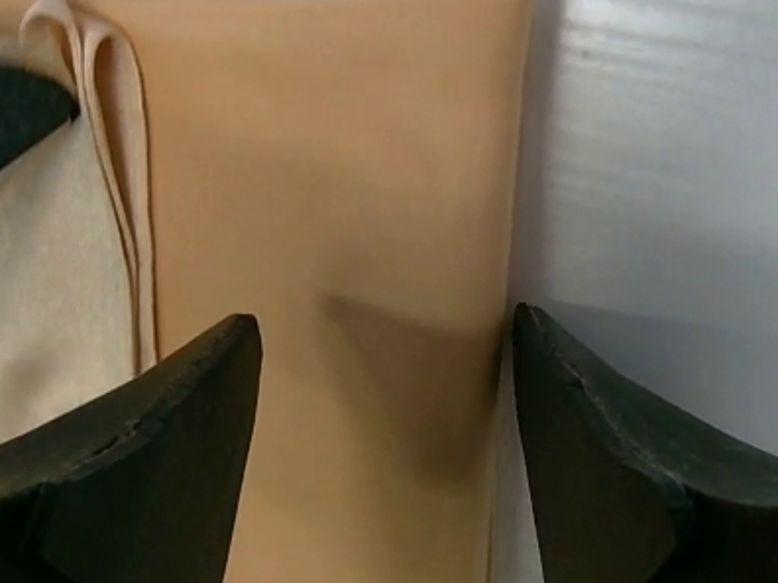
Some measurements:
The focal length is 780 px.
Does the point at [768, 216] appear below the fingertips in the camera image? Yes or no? No
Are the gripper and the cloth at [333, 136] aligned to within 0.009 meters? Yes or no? No
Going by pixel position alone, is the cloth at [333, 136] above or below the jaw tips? Above
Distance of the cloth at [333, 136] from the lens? About 0.160 meters
